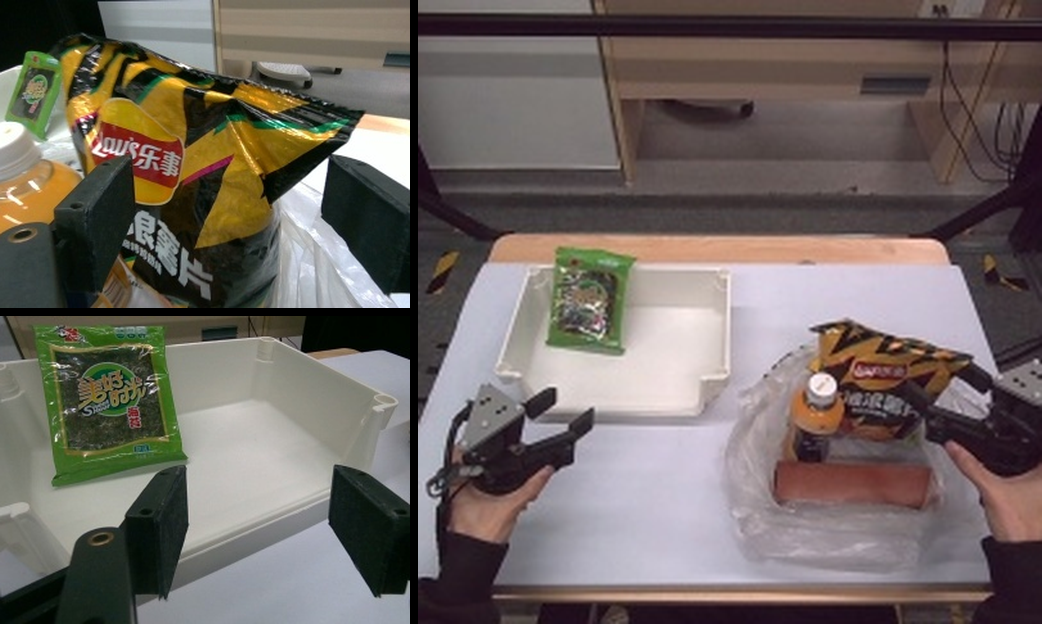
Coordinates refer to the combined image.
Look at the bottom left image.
the depth at the point at (235,501)? -> The depth is 23.4 centimeters.
For the point at (170,388) and the point at (34,589), whose distance to the camera is larger? -> The point at (170,388) is deeper.
I want to know how far the green seaweed packet at (109,398) is from the camera. -> I'd estimate 25.4 centimeters.
how far away is the point at (261,355) from the camera in this shot -> 33.8 centimeters or so.
How far away from the viewer does the point at (287,418) sit? -> Roughly 33.4 centimeters from the viewpoint.
Tell me if the point at (138,521) is nearer to the camera than 20 centimeters. -> Yes
What's the distance from my viewpoint to the point at (355,603)? -> The point at (355,603) sits about 16.8 centimeters away.
